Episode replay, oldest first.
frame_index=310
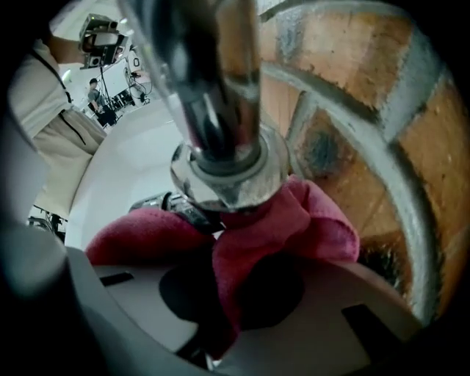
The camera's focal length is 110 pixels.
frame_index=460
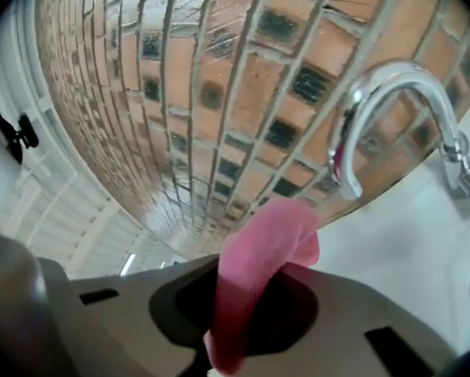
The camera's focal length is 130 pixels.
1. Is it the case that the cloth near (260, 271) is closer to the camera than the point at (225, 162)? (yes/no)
yes
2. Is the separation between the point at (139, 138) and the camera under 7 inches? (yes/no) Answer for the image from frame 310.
no
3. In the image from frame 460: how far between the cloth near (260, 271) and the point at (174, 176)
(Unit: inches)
about 14.5 inches
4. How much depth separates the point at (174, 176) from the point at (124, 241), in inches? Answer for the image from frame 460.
about 69.9 inches
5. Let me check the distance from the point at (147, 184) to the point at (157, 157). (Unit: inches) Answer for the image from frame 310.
about 5.1 inches
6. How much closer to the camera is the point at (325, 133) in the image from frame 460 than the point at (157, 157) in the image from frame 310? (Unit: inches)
10.0 inches
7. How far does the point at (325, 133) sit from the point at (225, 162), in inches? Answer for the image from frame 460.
about 7.1 inches
